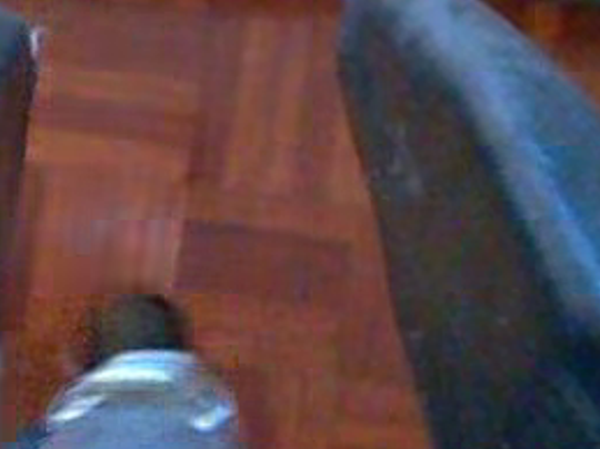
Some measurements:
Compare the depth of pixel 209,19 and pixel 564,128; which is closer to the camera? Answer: pixel 564,128
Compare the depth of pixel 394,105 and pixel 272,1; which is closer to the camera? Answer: pixel 394,105
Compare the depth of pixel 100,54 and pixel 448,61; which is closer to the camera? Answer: pixel 448,61
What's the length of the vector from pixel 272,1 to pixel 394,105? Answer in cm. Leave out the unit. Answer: 64.4
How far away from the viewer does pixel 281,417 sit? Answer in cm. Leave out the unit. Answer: 76.2
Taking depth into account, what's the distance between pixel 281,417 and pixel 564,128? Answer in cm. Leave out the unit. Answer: 71.1
